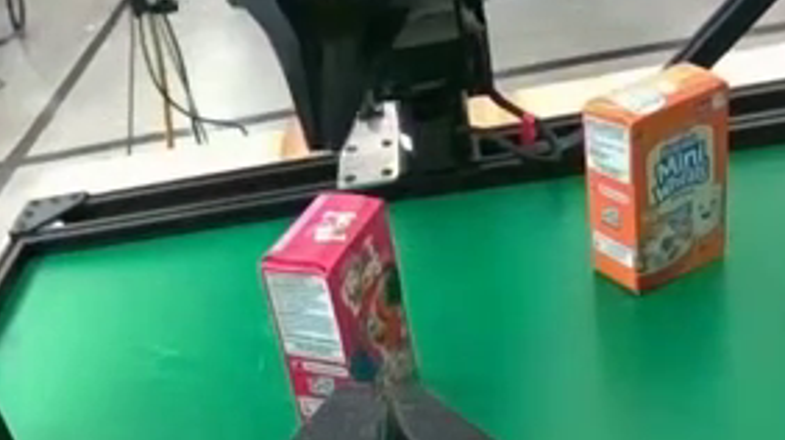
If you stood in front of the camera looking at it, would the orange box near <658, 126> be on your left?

yes

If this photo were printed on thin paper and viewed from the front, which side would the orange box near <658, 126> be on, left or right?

right

